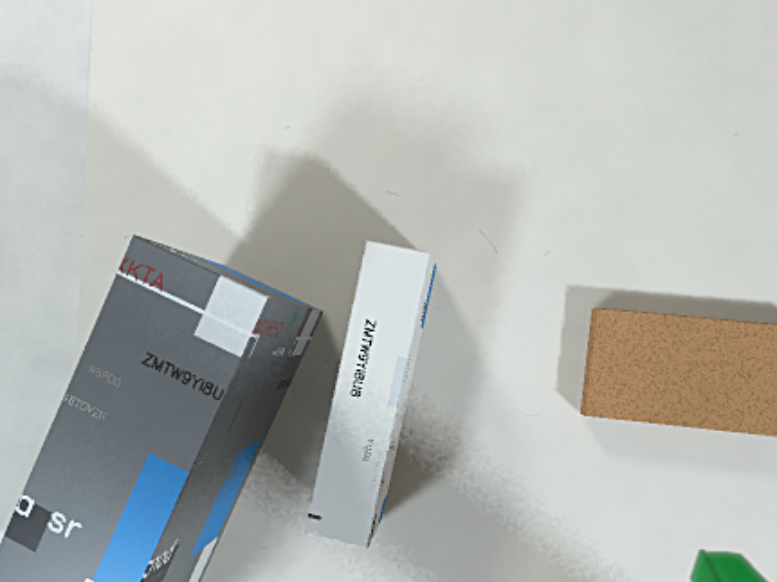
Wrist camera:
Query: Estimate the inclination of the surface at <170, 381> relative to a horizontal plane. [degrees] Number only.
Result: 0
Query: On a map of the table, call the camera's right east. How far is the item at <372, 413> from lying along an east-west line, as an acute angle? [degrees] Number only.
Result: 78
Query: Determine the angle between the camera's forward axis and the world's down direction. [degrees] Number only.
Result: 6
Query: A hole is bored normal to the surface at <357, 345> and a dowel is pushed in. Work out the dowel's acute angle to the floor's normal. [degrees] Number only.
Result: 0
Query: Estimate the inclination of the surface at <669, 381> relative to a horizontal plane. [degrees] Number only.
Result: 0
